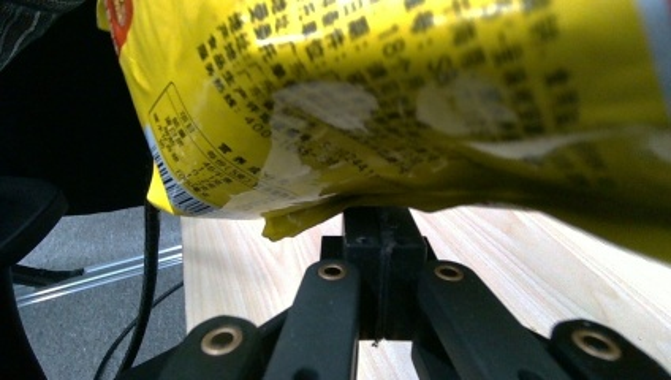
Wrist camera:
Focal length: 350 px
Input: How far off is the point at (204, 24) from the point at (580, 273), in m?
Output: about 0.270 meters
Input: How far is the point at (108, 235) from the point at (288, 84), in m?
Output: about 1.405 meters
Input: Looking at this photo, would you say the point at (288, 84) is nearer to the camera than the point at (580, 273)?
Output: yep
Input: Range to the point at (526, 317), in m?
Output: about 0.209 meters
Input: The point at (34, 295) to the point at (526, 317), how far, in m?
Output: about 1.299 meters
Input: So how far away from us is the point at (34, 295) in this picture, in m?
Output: about 1.004 meters
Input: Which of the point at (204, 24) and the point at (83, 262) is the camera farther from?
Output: the point at (83, 262)
